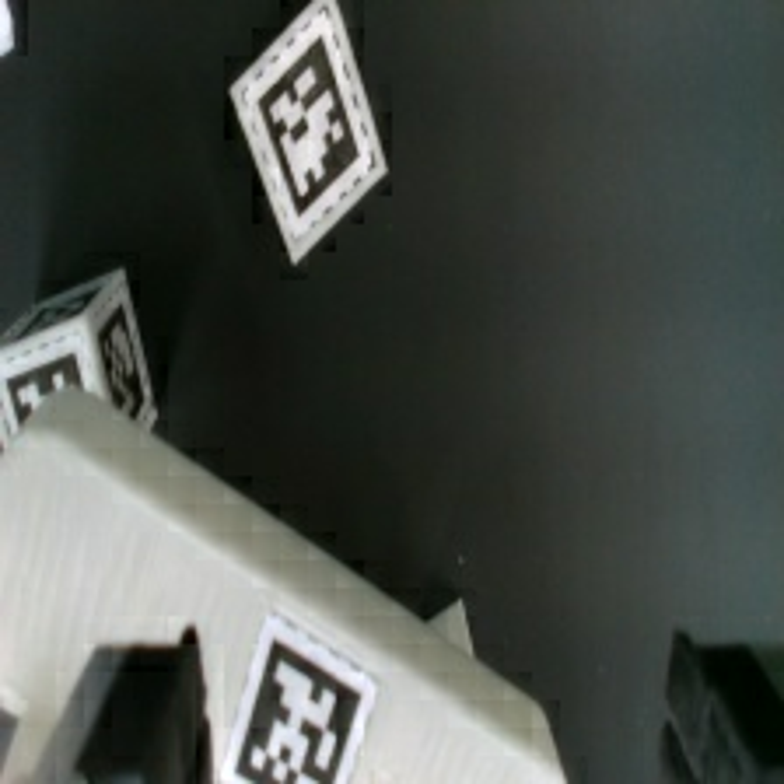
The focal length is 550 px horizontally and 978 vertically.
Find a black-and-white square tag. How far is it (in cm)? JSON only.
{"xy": [302, 712], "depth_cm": 11.2}
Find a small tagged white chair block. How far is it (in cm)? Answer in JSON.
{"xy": [110, 533], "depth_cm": 10.1}
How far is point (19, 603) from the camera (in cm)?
10.2
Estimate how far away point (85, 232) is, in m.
0.18
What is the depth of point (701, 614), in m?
0.23
